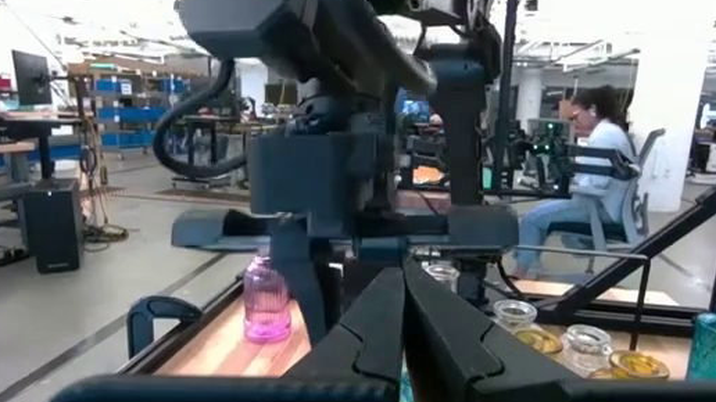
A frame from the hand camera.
Depth reading at the surface at x=602, y=13? 4.74 metres.
Which one is farther, camera-wise: the surface at x=539, y=61 or the surface at x=372, y=82? The surface at x=539, y=61.
At what distance from the camera does the surface at x=74, y=246 appear? 3.31 metres.
what is distance of the surface at x=107, y=340 to the camera 2.31 metres.
I'd like the distance from the camera to the surface at x=471, y=158. 0.56 metres.
Guess how far the surface at x=17, y=160 is from the lens. 3.50 metres.
Q: distance between the surface at x=74, y=246 and the surface at x=471, y=158? 3.56 metres.
